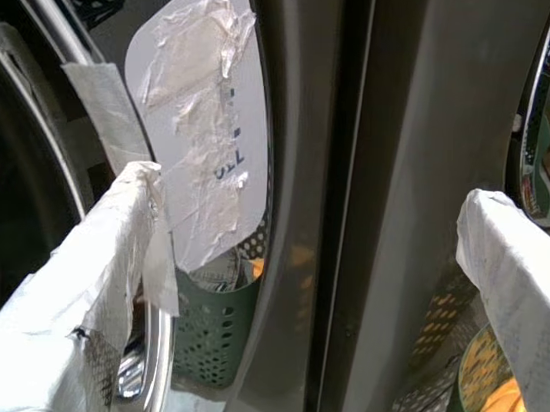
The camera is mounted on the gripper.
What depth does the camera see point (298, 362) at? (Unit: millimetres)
397 millimetres
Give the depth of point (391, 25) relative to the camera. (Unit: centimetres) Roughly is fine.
23 centimetres
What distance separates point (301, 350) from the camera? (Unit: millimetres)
390 millimetres
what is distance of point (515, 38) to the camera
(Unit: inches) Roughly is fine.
10 inches
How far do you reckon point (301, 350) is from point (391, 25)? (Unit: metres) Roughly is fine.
0.26 metres
